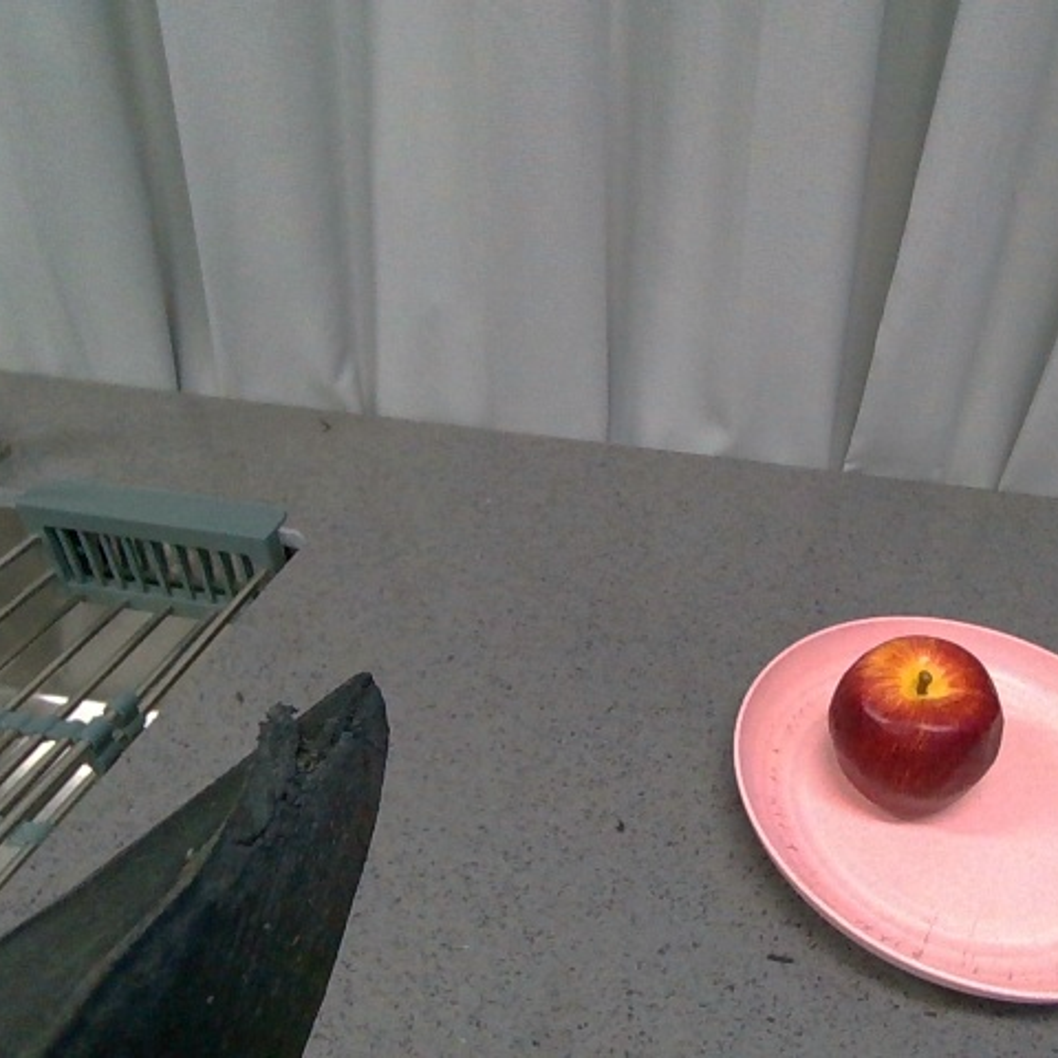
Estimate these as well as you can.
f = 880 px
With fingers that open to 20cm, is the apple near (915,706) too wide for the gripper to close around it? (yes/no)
no
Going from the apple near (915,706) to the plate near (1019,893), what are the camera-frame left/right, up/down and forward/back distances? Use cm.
4.7 to the right, then 8.5 down, then 0.3 back
